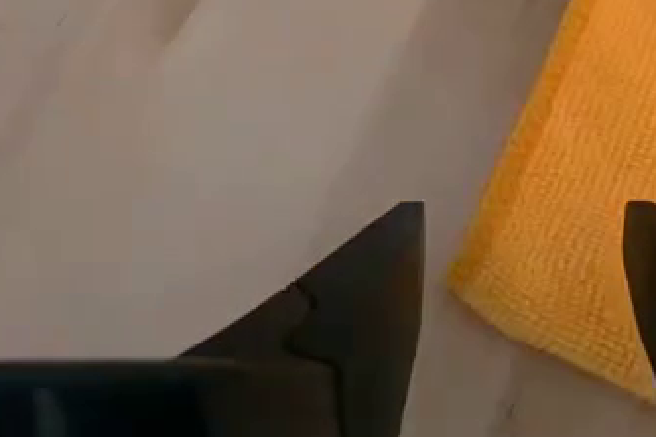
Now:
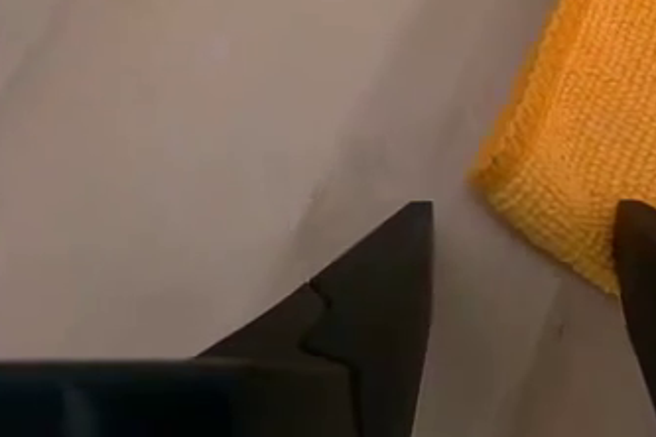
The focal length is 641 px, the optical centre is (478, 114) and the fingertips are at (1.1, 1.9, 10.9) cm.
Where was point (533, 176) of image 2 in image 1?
[502, 271]
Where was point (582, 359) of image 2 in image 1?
[542, 434]
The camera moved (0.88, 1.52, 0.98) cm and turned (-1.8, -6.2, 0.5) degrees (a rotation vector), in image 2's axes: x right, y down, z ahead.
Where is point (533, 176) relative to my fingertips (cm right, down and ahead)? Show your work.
Same point in image 1: (502, 271)
Lens distortion: small
Corrected for the turn = (502, 271) rotated by (1.8, 6.2, -0.5) degrees = (573, 251)
Shift in y = 251 - 176 = 75 px
Pixels from centre = 251 - 114 = 137 px
Depth = (focal length × move down - pixels from centre × move ahead) / shift = (641 × 1.52 - 137 × 0.98) / 75 = (974.32 - 134.26) / 75 = 840.06 / 75 = 11.2 cm
Right of the camera = (x - centre x) × depth / focal length = (533 - 478) × 11.2 / 641 = 1.0 cm
Down from the camera = (y - centre y) × depth / focal length = (176 - 114) × 11.2 / 641 = 1.1 cm
From the fingertips = (right, down, depth) - fingertips = (1.0, 1.1, 11.2) - (1.1, 1.9, 10.9) = (-0.1, -0.8, 0.3) cm
Is that point where the fingertips would close? maybe
